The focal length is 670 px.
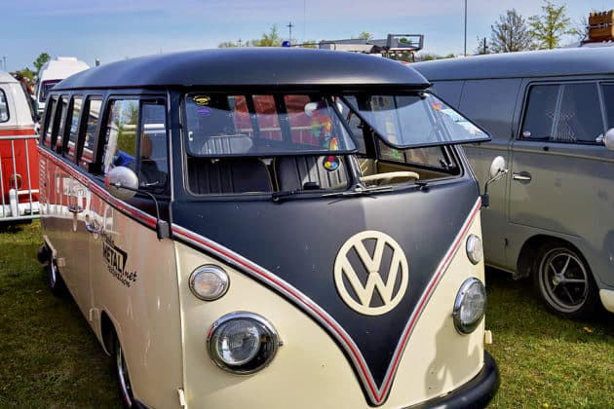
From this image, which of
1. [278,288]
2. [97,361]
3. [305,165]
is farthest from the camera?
[97,361]

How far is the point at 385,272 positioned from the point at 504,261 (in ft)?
10.1

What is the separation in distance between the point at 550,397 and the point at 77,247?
3257mm

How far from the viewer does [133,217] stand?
321 centimetres

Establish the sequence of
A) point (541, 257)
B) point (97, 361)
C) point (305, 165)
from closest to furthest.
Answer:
point (305, 165) → point (97, 361) → point (541, 257)

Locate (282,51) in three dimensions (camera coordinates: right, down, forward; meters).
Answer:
(-0.13, -0.80, 3.46)

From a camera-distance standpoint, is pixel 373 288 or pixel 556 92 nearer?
pixel 373 288

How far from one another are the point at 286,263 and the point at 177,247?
473 mm

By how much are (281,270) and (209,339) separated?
42cm

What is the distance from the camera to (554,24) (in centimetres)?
1942

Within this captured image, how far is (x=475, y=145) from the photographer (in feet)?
19.8

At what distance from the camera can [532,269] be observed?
572 cm

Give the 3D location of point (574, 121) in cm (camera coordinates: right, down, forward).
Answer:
(208, -65, 520)

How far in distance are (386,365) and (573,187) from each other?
2.80 m

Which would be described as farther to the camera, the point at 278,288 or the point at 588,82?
the point at 588,82

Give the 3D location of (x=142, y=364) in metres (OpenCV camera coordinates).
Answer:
(-0.77, 0.75, 3.13)

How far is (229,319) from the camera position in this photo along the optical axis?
2832mm

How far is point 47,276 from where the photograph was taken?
6.80 meters

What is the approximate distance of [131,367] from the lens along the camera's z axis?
3297 mm

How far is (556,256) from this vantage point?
18.0 ft

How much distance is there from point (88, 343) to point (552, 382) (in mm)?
3337

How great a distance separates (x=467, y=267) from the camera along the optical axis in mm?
3381

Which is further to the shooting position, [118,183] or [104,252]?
[104,252]
